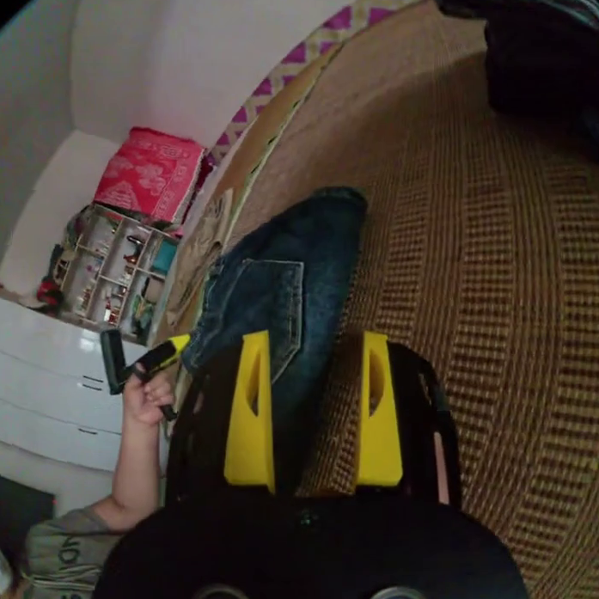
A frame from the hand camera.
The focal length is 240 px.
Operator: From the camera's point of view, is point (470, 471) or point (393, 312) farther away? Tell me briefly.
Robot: Point (393, 312), I'd say.
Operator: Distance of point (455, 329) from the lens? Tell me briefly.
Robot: Somewhere near 14.6 centimetres.
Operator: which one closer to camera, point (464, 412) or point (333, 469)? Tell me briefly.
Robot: Point (464, 412).
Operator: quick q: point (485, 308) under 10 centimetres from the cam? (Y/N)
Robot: N.
